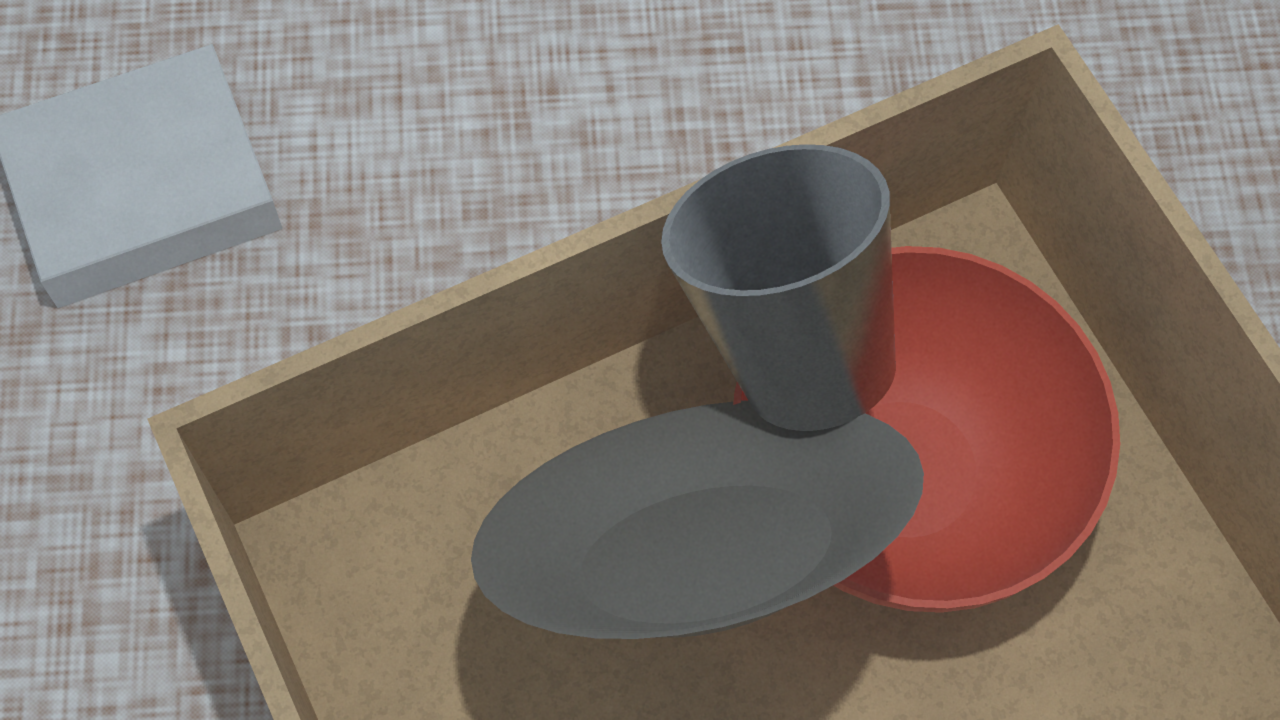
I want to know how far the surface at (451,547) is from the camera. Use centimeters.

79.3 centimetres

Depth-wise, which is further back, the box at (134,176) or the plate at (694,523)?

the box

How far into the scene is the cup at (783,238), counting from the camera, in centimeters?

73.9 centimetres

